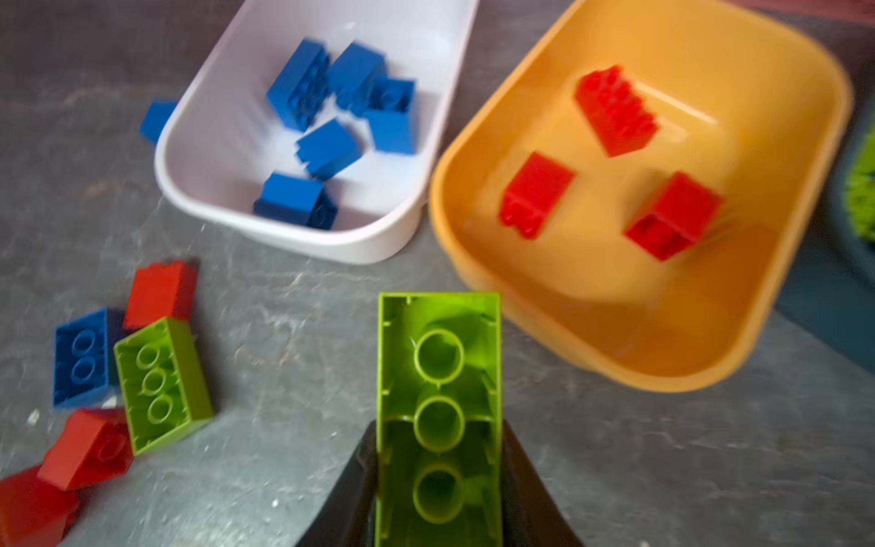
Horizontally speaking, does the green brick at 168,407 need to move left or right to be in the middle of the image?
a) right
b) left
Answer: a) right
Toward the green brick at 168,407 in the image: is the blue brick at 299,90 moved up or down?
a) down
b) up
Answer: a) down
